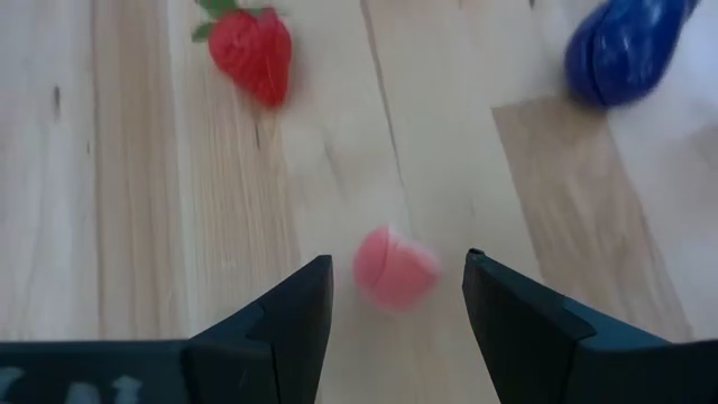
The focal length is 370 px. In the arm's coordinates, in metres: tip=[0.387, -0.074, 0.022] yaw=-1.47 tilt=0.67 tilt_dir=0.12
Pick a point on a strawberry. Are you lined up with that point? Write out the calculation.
Strawberry: pixel (250, 39)
Where the gripper would land if lowered straight down: (396, 269)
Offset right in the image ≈ -0.050 m
Offset up in the image ≈ 0.081 m
Image right, in the arm's axes = (cos(yaw), sin(yaw)) = (cos(-1.47), sin(-1.47)) = (0.101, -0.995)
Image up, in the arm's axes = (-sin(yaw), cos(yaw)) = (0.995, 0.101)
Move = offset right · image right + offset up · image up = -0.050 · (0.101, -0.995) + 0.081 · (0.995, 0.101) = (0.076, 0.058) m
New position = tip + move = (0.387, -0.074) + (0.076, 0.058) = (0.463, -0.016) m
Distance to move = √(0.076² + 0.058²) = 0.096 m
Lined up (within 0.02 m)? 0.096 ≥ 0.02, so no
